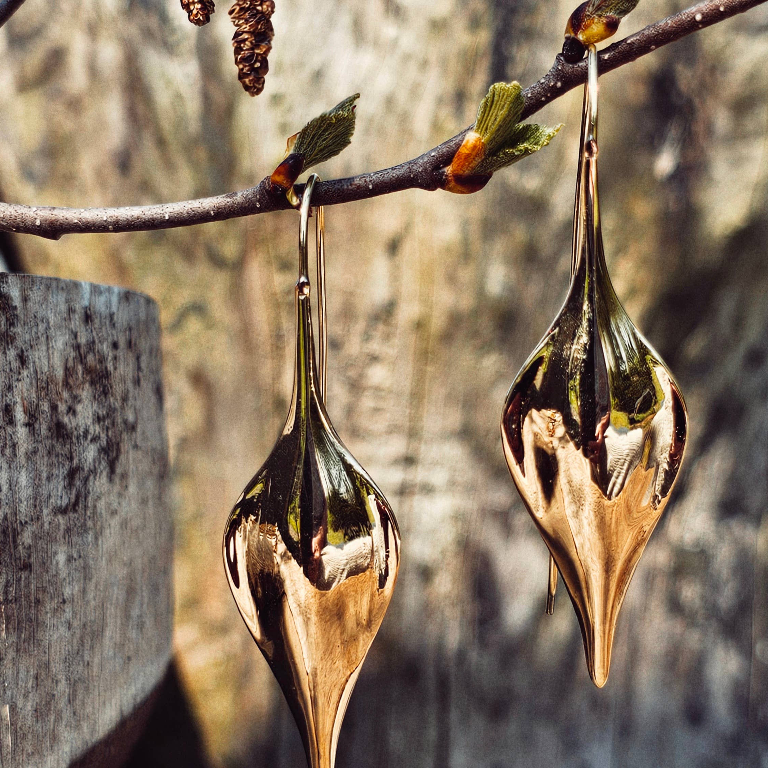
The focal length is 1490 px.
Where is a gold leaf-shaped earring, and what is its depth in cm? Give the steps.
Position in the image: (593, 422)
Endpoints: (588, 4), (598, 682)
Size in the image = √((598 - 588)² + (682 - 4)²) = 678 px
Actual size ≈ 5.9 cm
Distance = focal length × actual size / size in the image = 1490 × 5.9 / 678 = 13.0 cm
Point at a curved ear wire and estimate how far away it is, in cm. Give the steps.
Position in the image: (319, 267)
Endpoints: (308, 175), (325, 402)
Size in the image = √((325 - 308)² + (402 - 175)²) = 228 px
Actual size ≈ 2.0 cm
Distance = focal length × actual size / size in the image = 1490 × 2.0 / 228 = 13.1 cm
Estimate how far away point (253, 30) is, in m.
0.125
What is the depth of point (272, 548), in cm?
13.0
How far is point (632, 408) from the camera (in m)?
0.128
